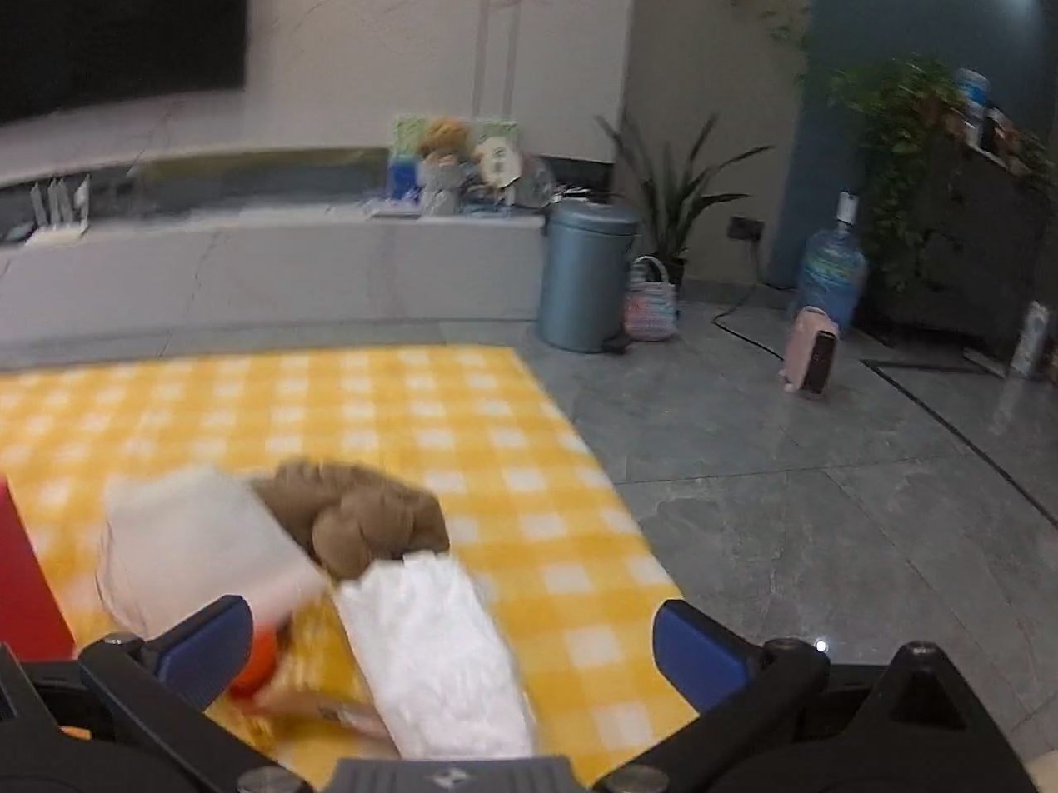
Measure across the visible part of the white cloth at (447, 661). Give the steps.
Real size ≈ 6.1 cm
Edges: (371, 693), (503, 639)
Apparent size = √((503 − 371)² + (693 − 639)²) = 143 px
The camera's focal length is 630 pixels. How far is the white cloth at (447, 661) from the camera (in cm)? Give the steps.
Depth = focal length × real size / apparent size = 630 × 6.1 / 143 = 26.9 cm
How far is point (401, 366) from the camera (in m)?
0.619
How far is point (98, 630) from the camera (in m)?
0.314
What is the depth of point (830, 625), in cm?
86.9
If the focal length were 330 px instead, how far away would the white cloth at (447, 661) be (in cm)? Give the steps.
Depth = focal length × real size / apparent size = 330 × 6.1 / 143 = 14.1 cm
